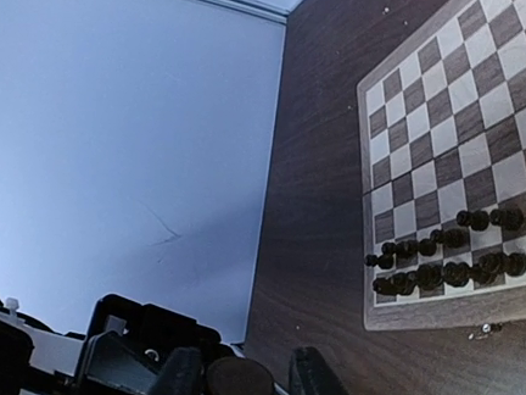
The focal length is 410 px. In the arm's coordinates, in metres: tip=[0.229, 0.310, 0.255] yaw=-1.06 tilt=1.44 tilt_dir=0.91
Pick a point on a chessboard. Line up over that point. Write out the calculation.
Chessboard: at (491, 110)
Spot straight below the gripper: (245, 368)
Offset right in the picture ≈ -0.019 m (as if seen from straight overhead; perspective puts the point's pixel right of the landing spot)
Offset up in the picture ≈ 0.186 m
Picture right, in the arm's axes = (cos(yaw), sin(yaw)) = (cos(-1.06), sin(-1.06)) = (0.489, -0.872)
Picture up, in the arm's axes = (-sin(yaw), cos(yaw)) = (0.872, 0.489)
Move = offset right · picture right + offset up · picture up = -0.019 · (0.489, -0.872) + 0.186 · (0.872, 0.489) = (0.153, 0.108) m
Target = tip + move = (0.229, 0.310) + (0.153, 0.108) = (0.382, 0.418) m
Distance to move = √(0.153² + 0.108²) = 0.187 m
Lined up before the move (within 0.02 m)? 0.187 ≥ 0.02, so no
